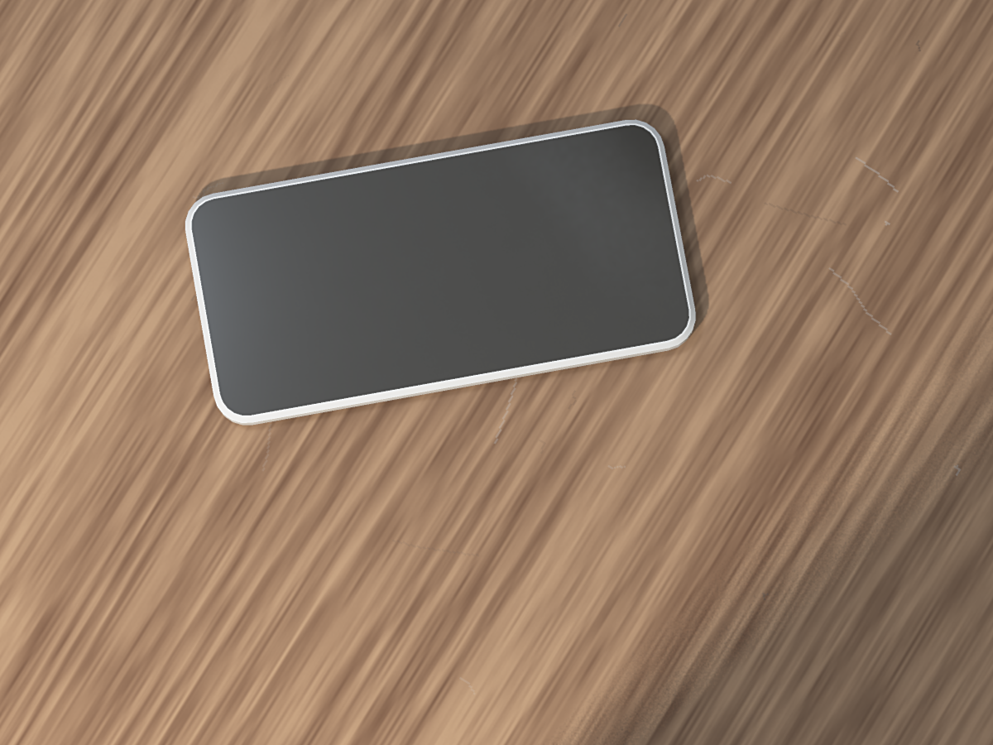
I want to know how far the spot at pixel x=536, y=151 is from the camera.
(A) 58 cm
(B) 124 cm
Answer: (B)
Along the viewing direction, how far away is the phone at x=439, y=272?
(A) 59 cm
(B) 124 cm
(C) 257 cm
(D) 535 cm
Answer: (B)
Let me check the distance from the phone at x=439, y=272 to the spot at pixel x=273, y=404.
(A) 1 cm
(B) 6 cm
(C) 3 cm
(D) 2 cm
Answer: (B)
